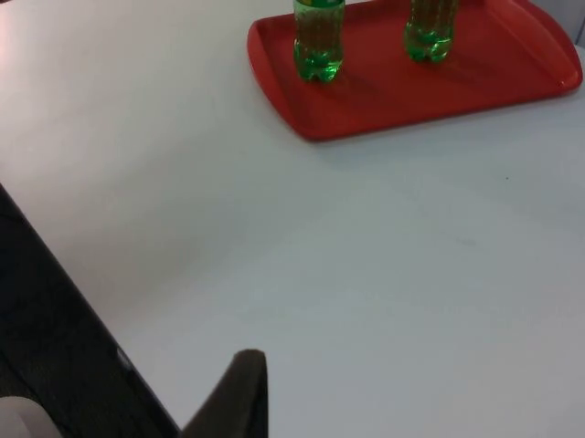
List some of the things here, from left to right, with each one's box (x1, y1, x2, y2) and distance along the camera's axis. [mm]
- red tray: [248, 0, 582, 140], 700 mm
- green plastic bottle: [294, 0, 345, 82], 642 mm
- green plastic bottle: [404, 0, 458, 62], 665 mm

